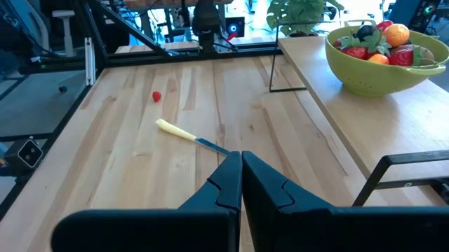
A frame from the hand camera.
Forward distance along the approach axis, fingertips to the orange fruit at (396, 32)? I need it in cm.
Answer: Approx. 21.8 centimeters.
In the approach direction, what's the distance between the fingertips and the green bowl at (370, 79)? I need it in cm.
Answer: Approx. 19.5 centimeters.
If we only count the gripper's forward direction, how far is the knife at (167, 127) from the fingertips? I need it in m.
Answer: Approx. 0.383 meters.
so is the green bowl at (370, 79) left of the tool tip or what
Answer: No.
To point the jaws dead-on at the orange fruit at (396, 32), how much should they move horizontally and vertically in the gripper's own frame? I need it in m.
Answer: Right by 0.212 meters and up by 0.066 meters.
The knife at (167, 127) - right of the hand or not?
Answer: No.
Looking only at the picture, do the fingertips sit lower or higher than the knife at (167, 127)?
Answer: Lower.
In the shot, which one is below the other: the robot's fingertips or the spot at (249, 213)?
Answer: The spot at (249, 213).
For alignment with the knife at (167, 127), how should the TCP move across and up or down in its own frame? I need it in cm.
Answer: Left by 13.7 centimeters and down by 12.8 centimeters.
